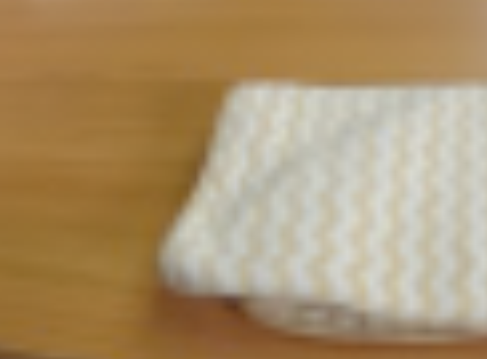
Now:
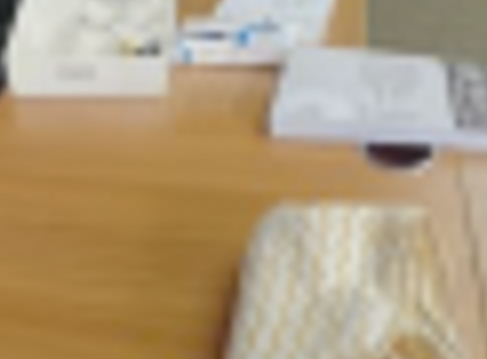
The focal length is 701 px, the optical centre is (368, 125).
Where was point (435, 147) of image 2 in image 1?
out of view
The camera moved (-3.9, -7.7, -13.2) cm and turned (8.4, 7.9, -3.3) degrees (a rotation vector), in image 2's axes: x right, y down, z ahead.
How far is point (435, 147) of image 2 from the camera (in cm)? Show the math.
Same point in image 1: out of view, so can't triangulate
Depth ≈ 79.8 cm
